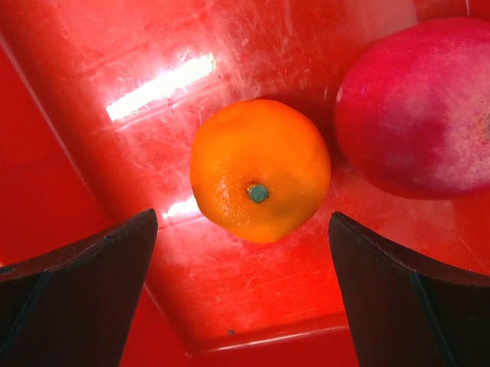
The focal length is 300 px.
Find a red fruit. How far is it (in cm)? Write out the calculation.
Location: (412, 110)
Opposite edges: (412, 27), (412, 196)
Size in pixels = 196 - 27 = 169 px
Physical size ≈ 6.8 cm
Distance = focal length · physical size / size in pixels = 300 · 6.8 / 169 = 12.1 cm
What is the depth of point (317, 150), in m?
0.146
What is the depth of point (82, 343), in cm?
8.7
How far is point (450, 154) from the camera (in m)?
0.109
